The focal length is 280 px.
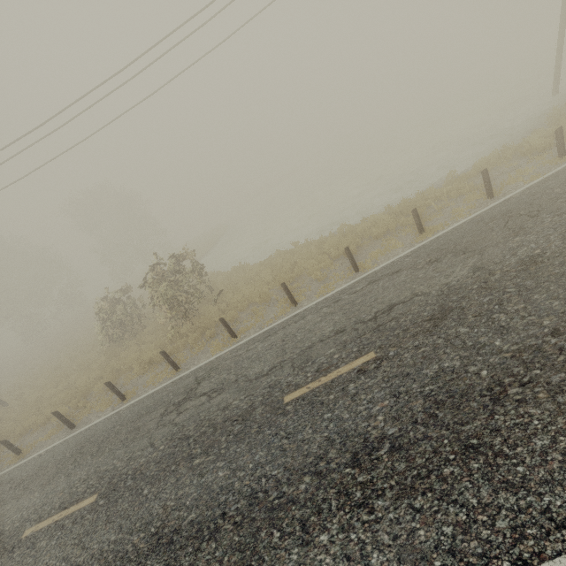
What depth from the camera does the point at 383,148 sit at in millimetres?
34219

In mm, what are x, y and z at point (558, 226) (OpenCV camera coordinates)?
(6286, -1281, 6457)

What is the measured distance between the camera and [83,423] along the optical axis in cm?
1123

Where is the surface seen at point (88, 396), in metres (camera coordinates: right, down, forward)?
(-9.20, 5.38, 13.41)

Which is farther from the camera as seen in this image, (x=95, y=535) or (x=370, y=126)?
(x=370, y=126)

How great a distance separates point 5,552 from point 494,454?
423 inches

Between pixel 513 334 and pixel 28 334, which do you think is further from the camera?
pixel 28 334

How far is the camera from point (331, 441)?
4.91 metres

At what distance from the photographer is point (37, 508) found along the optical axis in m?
7.57

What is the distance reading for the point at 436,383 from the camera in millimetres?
4816

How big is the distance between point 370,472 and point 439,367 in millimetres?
2154

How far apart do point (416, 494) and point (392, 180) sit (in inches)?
757

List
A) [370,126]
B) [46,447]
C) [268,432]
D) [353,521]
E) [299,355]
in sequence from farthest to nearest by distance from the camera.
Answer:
[370,126], [46,447], [299,355], [268,432], [353,521]

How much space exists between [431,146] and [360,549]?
25519 millimetres

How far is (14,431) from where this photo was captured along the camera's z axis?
1402 cm

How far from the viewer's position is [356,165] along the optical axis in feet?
108

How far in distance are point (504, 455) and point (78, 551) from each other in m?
7.94

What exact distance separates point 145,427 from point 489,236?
10964 mm

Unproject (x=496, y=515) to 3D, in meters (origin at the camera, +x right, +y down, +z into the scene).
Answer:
(2.43, 2.64, 3.22)

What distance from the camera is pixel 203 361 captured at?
34.0 feet

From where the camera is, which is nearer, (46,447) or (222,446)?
(222,446)

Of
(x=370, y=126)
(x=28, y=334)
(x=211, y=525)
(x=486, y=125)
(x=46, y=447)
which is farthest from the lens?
(x=370, y=126)
